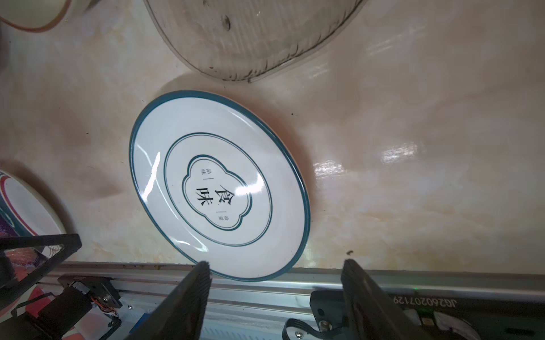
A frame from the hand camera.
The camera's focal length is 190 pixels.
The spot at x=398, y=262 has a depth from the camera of sixteen centimetres.
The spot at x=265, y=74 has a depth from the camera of thirteen centimetres.
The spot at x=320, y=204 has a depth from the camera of sixteen centimetres.
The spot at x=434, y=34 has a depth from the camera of ten centimetres.
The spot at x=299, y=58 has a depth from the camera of twelve centimetres.
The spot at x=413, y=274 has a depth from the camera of fifteen centimetres.
